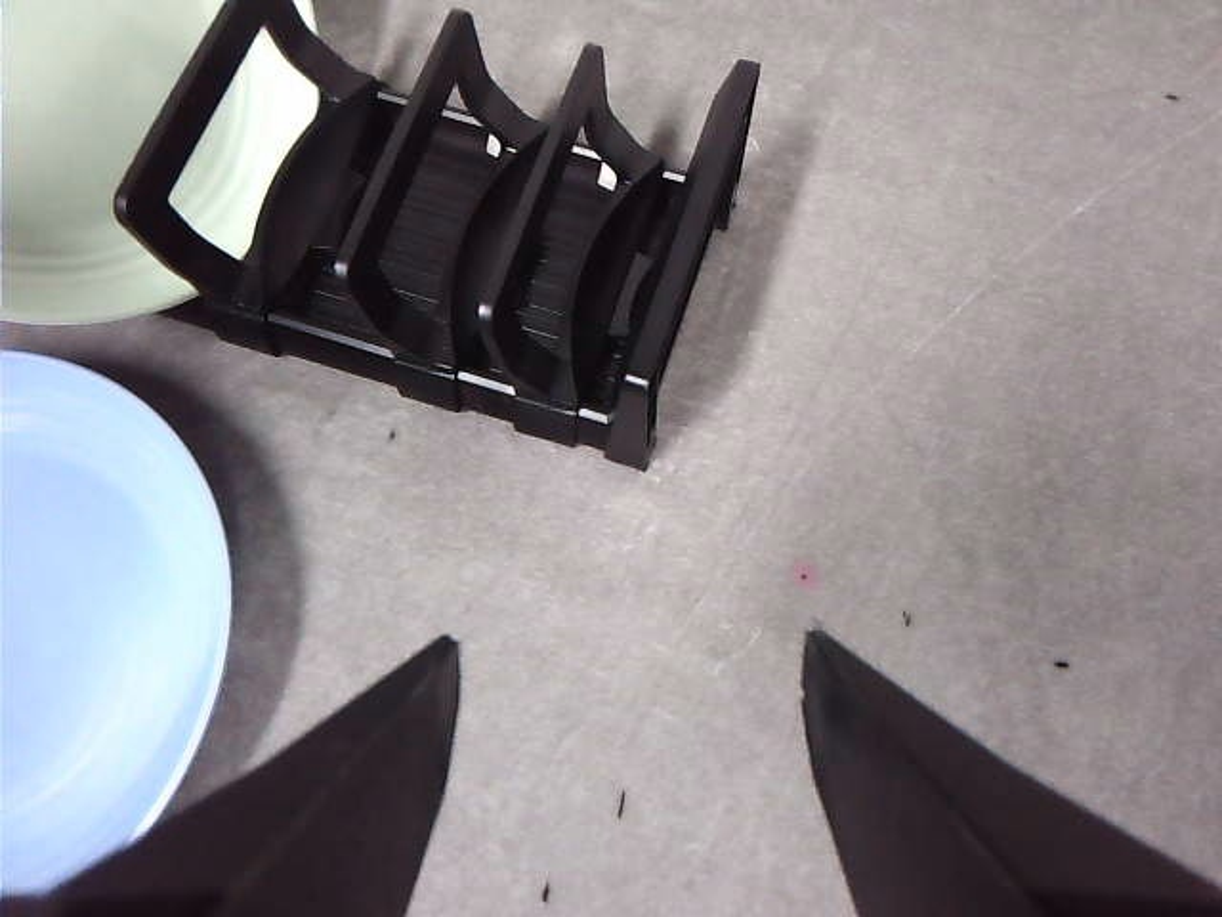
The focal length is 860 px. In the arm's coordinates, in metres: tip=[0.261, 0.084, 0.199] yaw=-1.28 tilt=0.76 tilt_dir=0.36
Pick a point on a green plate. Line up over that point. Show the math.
Green plate: pixel (75, 136)
Going straight down, the gripper lands at: (658, 744)
Gap right in the image ≈ -0.214 m
Gap up in the image ≈ 0.212 m
Image right, in the arm's axes = (cos(yaw), sin(yaw)) = (cos(-1.28), sin(-1.28)) = (0.287, -0.958)
Image up, in the arm's axes = (-sin(yaw), cos(yaw)) = (0.958, 0.287)
Move = gap right · image right + gap up · image up = -0.214 · (0.287, -0.958) + 0.212 · (0.958, 0.287) = (0.142, 0.266) m
Target = tip + move = (0.261, 0.084) + (0.142, 0.266) = (0.403, 0.350) m
Length of the move = √(0.142² + 0.266²) = 0.302 m
Lined up before the move (within 0.02 m)? 0.302 ≥ 0.02, so no
